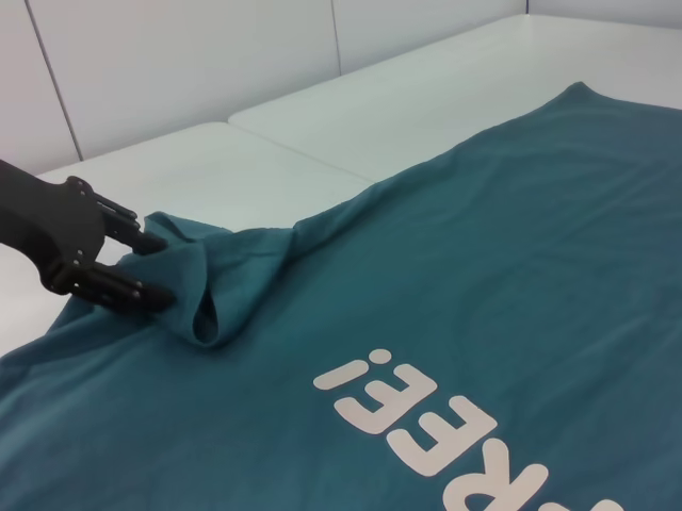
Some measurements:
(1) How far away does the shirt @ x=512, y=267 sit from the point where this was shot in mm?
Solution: about 454 millimeters
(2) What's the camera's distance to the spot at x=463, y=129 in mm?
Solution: about 701 millimeters
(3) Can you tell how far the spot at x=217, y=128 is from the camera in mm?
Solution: about 811 millimeters
